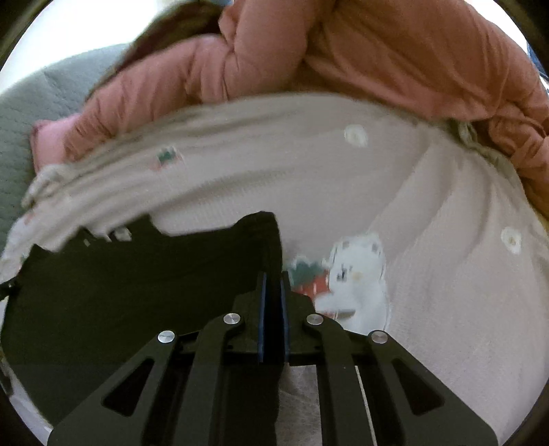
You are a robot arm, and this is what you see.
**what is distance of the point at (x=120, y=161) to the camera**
around 325 mm

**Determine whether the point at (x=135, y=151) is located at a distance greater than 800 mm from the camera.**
no

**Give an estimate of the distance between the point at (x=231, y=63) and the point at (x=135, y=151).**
around 243 mm

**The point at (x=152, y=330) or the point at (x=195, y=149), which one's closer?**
the point at (x=152, y=330)

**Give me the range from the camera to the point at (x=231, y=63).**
around 267 mm

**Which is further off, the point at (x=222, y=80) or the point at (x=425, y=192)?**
the point at (x=222, y=80)

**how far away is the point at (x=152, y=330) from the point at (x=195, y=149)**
around 258 mm

